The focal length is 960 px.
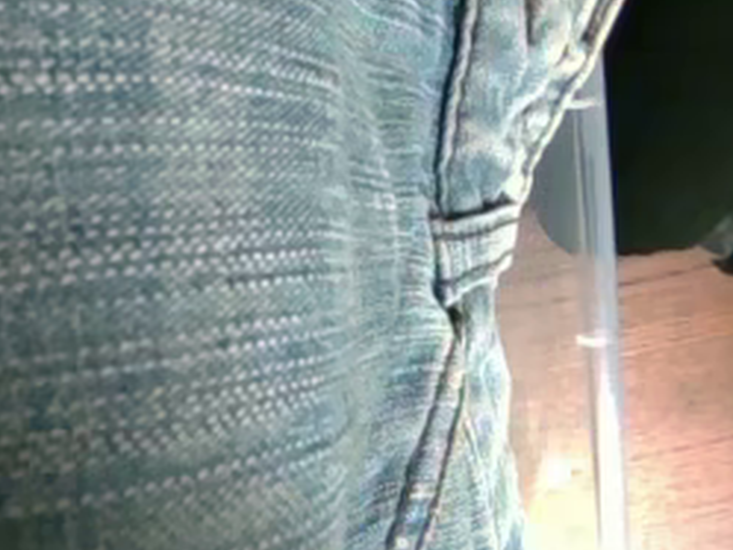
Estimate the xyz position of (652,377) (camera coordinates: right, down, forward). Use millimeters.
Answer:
(109, 40, 405)

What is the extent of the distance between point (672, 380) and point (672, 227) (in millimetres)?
84

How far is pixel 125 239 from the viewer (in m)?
0.063

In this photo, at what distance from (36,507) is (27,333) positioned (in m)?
0.012

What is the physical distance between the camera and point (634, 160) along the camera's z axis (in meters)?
0.335

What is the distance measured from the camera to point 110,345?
2.45 inches

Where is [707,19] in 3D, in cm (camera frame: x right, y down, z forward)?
(10.4, -8.1, 32.4)

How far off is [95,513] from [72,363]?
0.010 m

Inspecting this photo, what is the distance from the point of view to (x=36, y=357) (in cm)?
6.0

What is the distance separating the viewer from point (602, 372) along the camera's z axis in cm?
22.0

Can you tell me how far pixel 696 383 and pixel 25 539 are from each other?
1.269 feet

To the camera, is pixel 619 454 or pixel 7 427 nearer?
pixel 7 427

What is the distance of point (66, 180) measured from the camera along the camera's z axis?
0.061 metres

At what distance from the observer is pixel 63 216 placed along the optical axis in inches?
2.40

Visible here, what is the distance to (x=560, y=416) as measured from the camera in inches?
8.77

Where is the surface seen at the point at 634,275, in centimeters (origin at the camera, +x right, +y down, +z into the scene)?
(9.9, 0.0, 39.3)

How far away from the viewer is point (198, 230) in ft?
0.220

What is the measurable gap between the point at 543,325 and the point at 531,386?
0.56 inches
